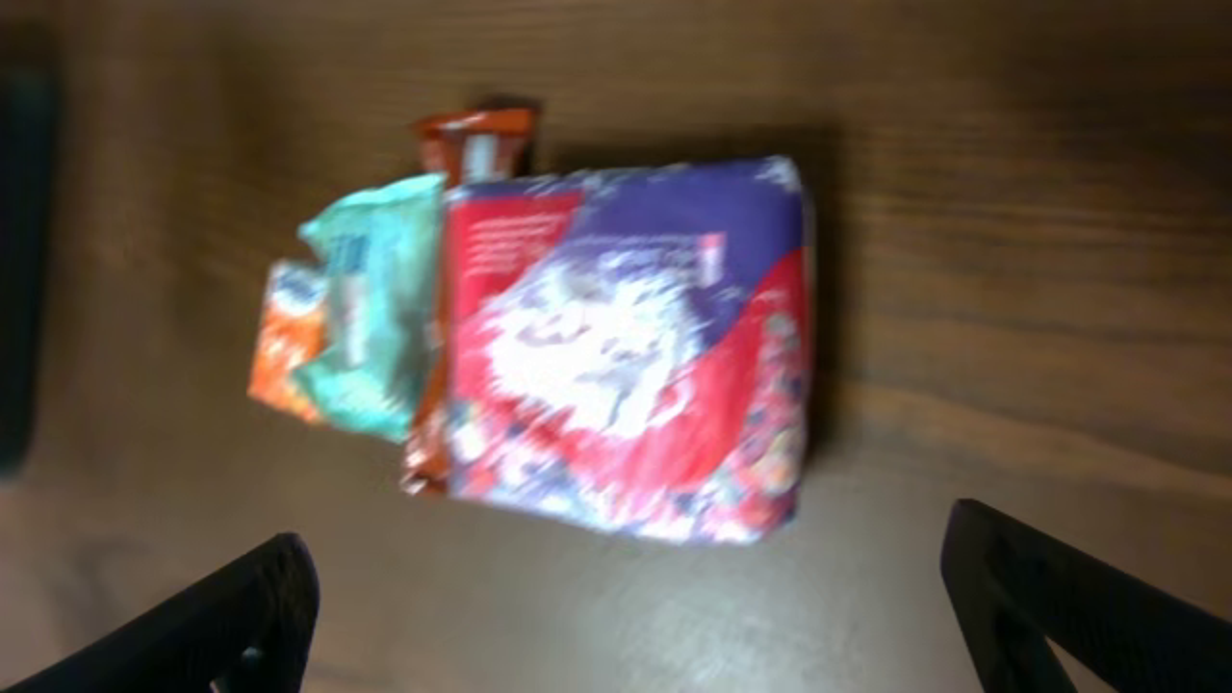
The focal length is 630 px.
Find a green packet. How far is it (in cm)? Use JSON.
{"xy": [374, 233], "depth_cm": 27.4}
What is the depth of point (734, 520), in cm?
19.2
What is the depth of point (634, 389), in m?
0.196
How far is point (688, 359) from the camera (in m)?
0.189
